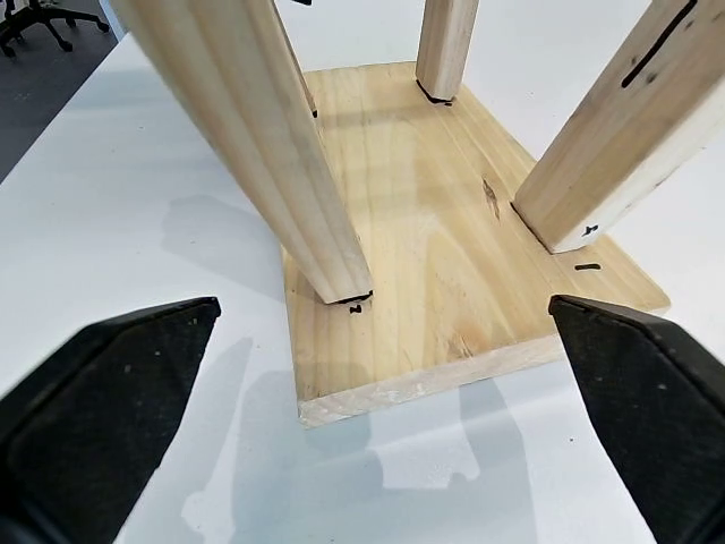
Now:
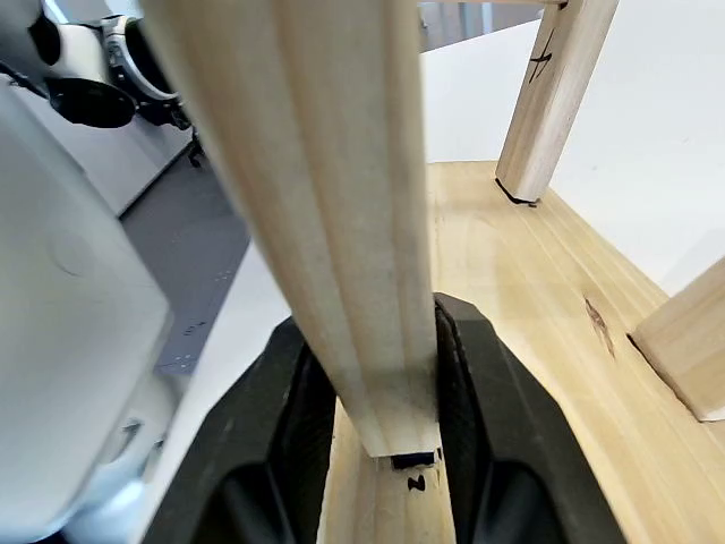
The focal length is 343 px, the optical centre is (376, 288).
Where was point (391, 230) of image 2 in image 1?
moved
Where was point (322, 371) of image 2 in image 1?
on the gripper
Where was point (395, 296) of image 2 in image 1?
moved
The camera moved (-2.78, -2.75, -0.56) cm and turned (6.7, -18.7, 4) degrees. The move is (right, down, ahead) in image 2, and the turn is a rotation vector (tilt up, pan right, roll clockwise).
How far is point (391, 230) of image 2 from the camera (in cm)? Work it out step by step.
Match in image 1: it moved, so can't triangulate
Estimated depth ≈ 5.1 cm
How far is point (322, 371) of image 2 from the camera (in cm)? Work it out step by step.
Match in image 1: it moves with the camera, so can't triangulate
Estimated depth ≈ 7.2 cm
